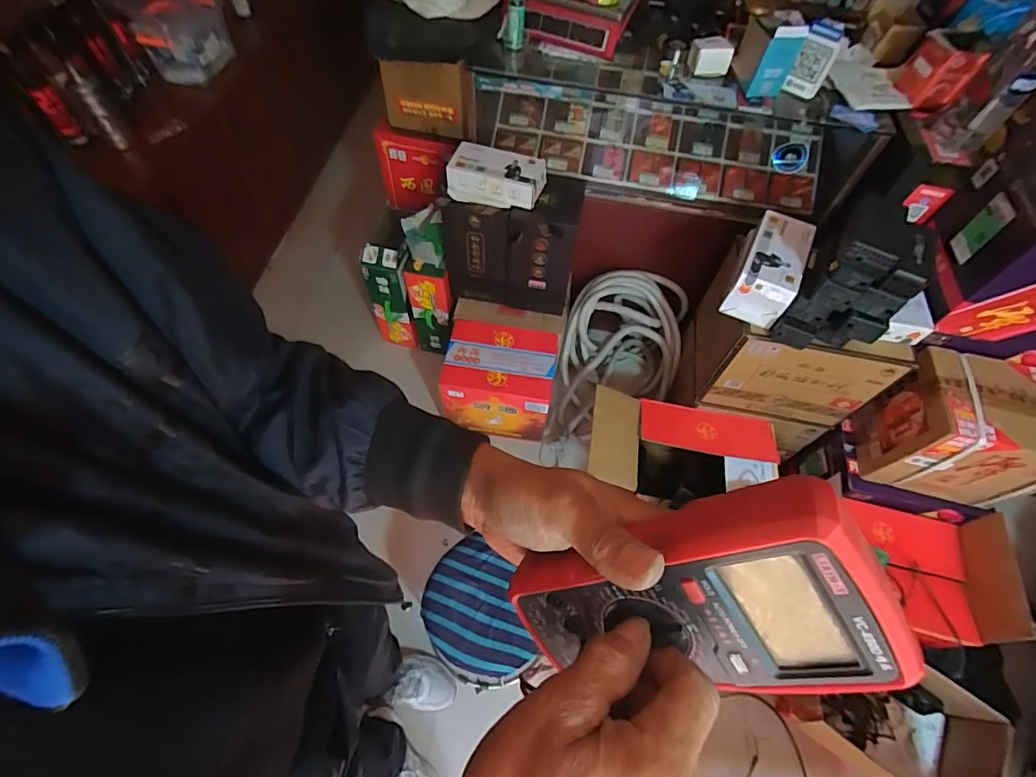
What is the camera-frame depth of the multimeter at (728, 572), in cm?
25.3
